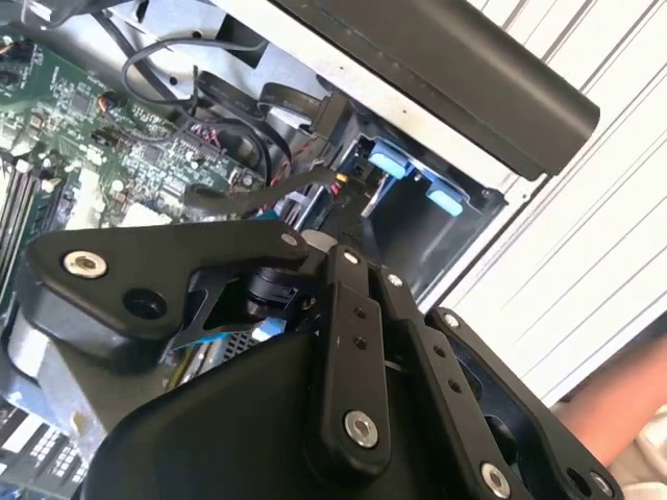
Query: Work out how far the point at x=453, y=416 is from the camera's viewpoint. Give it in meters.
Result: Depth: 0.075 meters.
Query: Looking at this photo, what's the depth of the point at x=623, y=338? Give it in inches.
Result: That's 16.1 inches.
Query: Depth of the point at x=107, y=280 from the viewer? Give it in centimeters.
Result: Roughly 7.1 centimeters.
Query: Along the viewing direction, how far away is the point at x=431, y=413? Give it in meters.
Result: Approximately 0.078 meters.
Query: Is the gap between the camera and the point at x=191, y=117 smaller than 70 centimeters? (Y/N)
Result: Y.
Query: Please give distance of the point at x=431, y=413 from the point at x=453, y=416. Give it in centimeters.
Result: Looks like 0.5 centimeters.
